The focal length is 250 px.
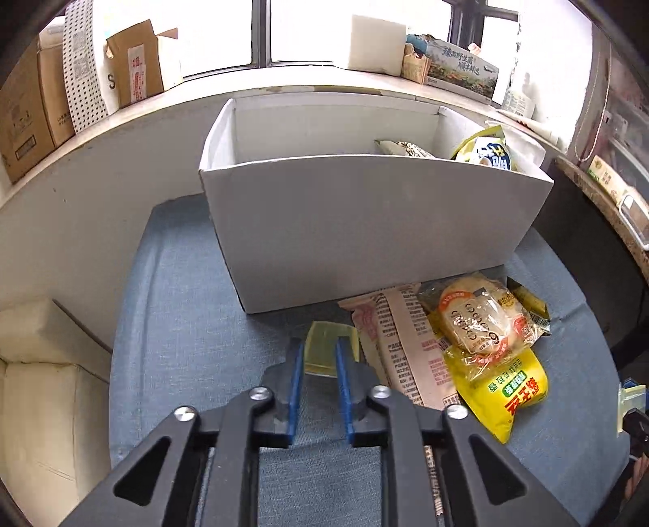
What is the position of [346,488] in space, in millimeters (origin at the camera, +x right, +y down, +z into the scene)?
(16, 128, 114)

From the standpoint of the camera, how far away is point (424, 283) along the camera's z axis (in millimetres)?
212

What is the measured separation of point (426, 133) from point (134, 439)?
18.54 inches

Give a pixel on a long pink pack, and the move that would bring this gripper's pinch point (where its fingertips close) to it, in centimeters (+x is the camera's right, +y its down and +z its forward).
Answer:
(405, 340), offset (5.5, 0.4, 2.1)

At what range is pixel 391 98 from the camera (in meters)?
0.25

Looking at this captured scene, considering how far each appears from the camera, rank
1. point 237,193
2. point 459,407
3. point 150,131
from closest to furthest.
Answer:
point 459,407 < point 237,193 < point 150,131

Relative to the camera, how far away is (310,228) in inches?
5.32

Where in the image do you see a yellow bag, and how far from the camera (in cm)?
(503, 389), 12.9 cm

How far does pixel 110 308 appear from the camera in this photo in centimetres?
40.1

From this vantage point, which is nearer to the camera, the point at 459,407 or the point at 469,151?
the point at 459,407

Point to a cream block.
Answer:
(377, 44)

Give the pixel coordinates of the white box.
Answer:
(365, 211)

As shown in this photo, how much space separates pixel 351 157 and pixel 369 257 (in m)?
0.08

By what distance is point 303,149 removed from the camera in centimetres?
28.2

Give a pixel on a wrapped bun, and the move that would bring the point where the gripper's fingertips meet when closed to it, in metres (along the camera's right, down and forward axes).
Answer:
[482,320], offset (0.122, -0.006, 0.026)

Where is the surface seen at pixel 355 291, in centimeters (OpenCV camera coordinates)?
(2.8, 0.8, 19.6)

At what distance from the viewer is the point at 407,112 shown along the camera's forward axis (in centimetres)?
26.4

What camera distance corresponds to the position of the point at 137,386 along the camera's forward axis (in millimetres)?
141

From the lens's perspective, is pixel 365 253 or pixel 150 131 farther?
pixel 150 131

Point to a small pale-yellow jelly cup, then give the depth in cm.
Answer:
[326,334], 14.8 cm

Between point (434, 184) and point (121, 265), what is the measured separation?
46.6cm

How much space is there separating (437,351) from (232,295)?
0.16m

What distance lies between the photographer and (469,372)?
0.14 meters
